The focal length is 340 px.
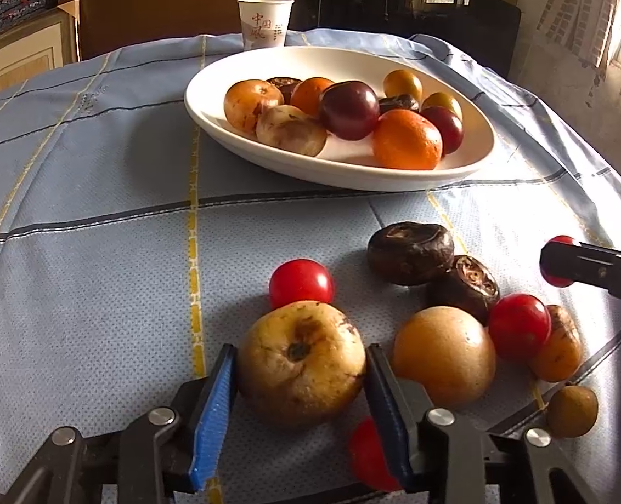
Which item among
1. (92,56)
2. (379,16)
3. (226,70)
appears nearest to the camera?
(226,70)

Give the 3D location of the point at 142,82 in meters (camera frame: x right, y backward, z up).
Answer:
(-0.195, -0.327, 0.203)

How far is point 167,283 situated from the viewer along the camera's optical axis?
156mm

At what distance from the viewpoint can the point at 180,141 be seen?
239 millimetres

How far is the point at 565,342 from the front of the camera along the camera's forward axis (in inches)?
4.77

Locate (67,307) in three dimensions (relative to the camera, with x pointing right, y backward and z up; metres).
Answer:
(-0.124, -0.138, -0.027)

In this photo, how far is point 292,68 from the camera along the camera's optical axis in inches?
12.70

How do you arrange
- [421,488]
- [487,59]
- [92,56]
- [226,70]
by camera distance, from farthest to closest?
[487,59], [92,56], [226,70], [421,488]

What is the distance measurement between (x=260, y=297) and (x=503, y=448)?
12.0 cm

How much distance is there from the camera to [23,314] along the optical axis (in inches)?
5.14

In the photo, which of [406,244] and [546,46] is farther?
[546,46]

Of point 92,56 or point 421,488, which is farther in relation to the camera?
point 92,56

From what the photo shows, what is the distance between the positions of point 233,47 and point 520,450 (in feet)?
1.731

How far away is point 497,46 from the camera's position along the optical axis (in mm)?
1169

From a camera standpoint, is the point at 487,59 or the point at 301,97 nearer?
the point at 301,97

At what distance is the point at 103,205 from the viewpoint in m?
0.187

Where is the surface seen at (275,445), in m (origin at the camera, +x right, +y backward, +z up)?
(-0.013, -0.113, -0.074)

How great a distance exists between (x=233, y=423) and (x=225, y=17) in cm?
126.8

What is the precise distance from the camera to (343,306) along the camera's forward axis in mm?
158

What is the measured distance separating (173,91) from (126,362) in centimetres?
29.3

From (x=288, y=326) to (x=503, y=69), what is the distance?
1.735m

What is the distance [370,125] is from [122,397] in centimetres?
19.8

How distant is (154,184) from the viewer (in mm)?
203
